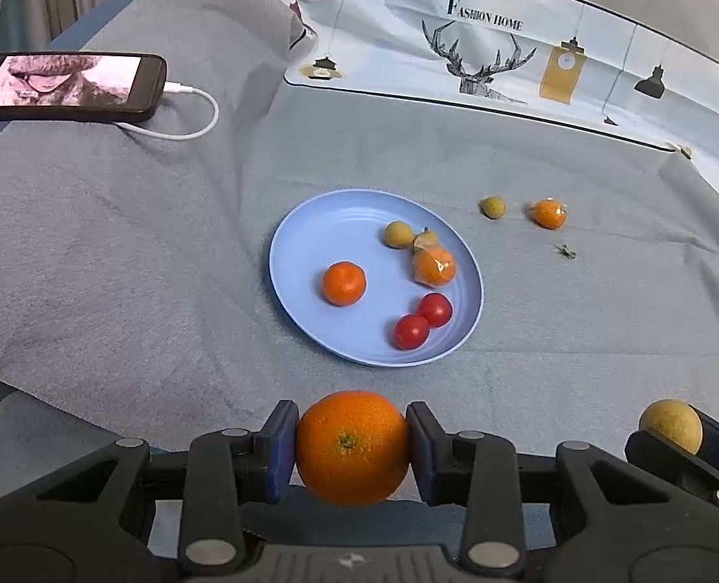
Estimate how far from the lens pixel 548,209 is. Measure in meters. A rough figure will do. 0.54 m.
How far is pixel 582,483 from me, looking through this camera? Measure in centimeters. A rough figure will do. 8 cm.
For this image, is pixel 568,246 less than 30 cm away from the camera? No.
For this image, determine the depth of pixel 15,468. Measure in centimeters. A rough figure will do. 23 cm.
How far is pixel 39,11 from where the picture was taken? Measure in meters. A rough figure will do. 0.63 m.
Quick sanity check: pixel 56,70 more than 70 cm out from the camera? No.
